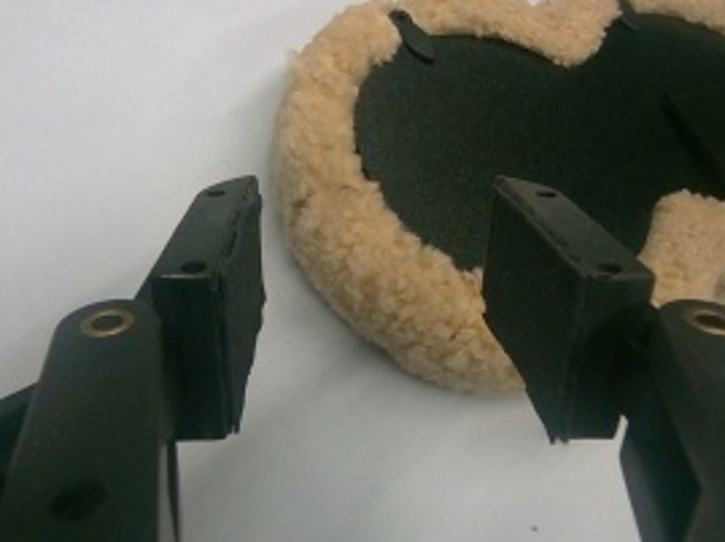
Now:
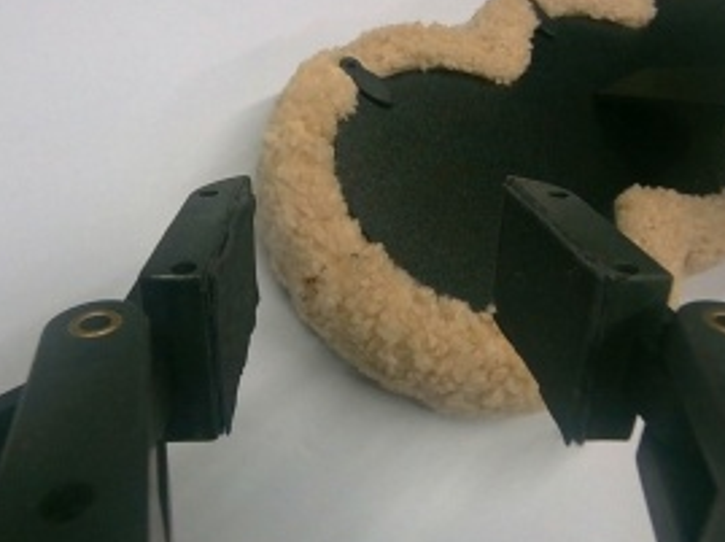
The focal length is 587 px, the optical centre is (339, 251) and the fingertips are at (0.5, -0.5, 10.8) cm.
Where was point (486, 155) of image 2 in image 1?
[521, 128]
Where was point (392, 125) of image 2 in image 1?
[427, 80]
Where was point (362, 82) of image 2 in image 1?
[408, 35]
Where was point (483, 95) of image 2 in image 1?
[537, 72]
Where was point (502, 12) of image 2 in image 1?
out of view
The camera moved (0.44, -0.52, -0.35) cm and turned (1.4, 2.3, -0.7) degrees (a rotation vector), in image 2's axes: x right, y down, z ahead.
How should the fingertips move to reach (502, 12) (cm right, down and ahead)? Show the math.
Same point in image 1: out of view, so can't triangulate
Depth by eye: about 21.9 cm
Right of the camera = (x - centre x) * depth / focal length = (502 - 339) * 21.9 / 587 = 6.1 cm
Down from the camera = (y - centre y) * depth / focal length = (12 - 251) * 21.9 / 587 = -8.9 cm
Offset = (right, down, depth) - fingertips = (6.1, -8.9, 21.9) - (0.5, -0.5, 10.8) = (5.6, -8.4, 11.1) cm
Would the fingertips close on that exact spot? no
